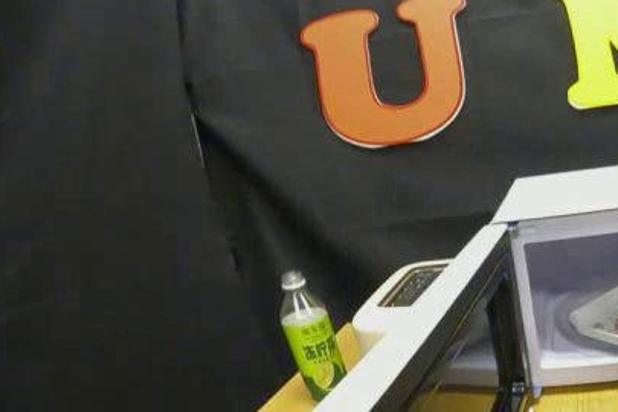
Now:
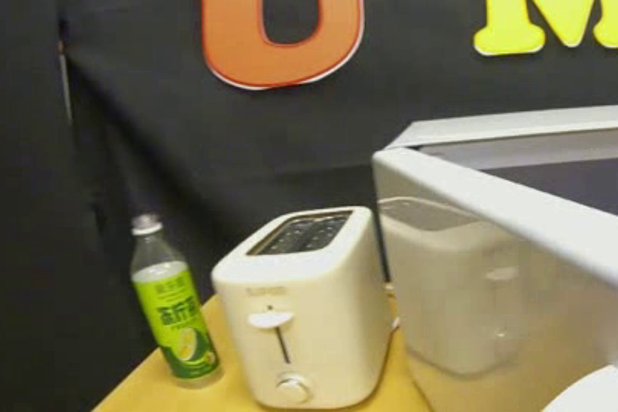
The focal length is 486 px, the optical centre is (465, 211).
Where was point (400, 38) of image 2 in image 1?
[500, 95]
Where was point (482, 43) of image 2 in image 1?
[575, 97]
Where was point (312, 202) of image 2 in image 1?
[431, 249]
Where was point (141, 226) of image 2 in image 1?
[288, 282]
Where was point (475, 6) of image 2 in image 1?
[566, 62]
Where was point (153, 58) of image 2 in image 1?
[276, 119]
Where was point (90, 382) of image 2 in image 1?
[225, 400]
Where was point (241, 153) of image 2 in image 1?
[366, 203]
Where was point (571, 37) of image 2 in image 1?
out of view
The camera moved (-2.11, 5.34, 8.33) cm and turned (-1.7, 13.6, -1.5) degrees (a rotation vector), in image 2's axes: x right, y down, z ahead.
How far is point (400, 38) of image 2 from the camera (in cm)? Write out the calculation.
Match in image 1: (500, 95)
Lens distortion: too large to triangulate
Estimated depth ≈ 68.8 cm
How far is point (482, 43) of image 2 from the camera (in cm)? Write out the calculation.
Match in image 1: (575, 97)
Lens distortion: too large to triangulate
Estimated depth ≈ 70.5 cm
